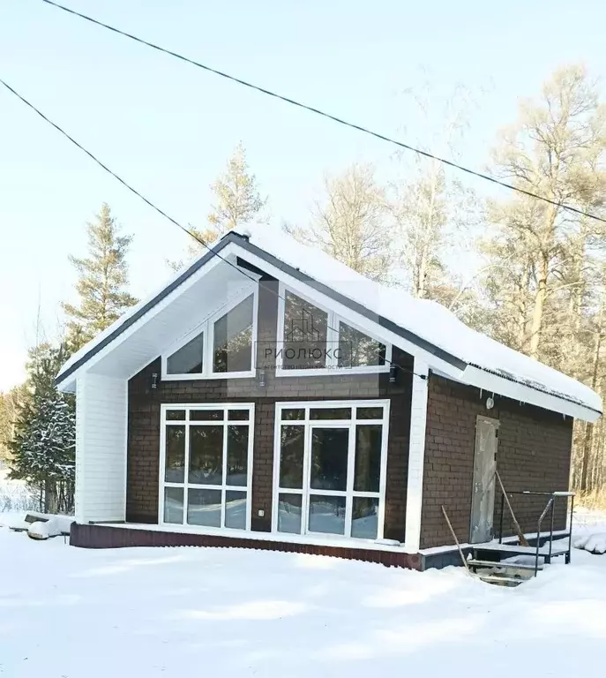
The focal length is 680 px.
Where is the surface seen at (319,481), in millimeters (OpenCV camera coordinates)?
(230, 1952, 9344)

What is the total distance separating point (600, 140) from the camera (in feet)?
64.0

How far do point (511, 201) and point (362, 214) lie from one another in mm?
4590

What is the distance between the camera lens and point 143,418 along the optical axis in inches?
437

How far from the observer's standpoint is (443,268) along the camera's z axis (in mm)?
20203

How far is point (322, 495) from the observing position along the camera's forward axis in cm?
931

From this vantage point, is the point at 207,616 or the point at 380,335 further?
the point at 380,335

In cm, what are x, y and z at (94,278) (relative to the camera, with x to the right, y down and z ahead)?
(-889, -258, 2912)

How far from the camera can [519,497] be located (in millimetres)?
11469

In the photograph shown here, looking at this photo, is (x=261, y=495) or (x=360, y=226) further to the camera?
(x=360, y=226)

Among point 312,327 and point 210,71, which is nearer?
point 210,71

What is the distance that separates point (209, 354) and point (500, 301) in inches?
553

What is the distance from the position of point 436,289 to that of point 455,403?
482 inches

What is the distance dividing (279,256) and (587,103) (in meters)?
14.9

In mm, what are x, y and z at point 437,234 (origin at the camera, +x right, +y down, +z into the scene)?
(3863, -2992, 19516)

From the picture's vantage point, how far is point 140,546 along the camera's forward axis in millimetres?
10297

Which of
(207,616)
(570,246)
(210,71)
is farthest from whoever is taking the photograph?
(570,246)

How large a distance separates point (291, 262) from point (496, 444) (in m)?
4.40

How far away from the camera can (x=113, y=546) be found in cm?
1054

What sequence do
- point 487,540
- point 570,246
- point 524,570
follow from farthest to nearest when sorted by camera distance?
1. point 570,246
2. point 487,540
3. point 524,570

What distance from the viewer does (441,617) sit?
6477 millimetres

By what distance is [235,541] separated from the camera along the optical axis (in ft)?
31.8

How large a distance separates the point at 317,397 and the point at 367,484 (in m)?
1.37
